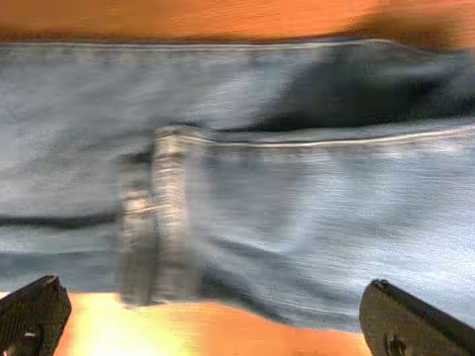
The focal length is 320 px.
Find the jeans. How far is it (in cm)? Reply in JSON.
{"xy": [328, 174], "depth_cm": 20.2}
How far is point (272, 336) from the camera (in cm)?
30.0
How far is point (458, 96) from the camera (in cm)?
20.4
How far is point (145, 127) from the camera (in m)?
0.262
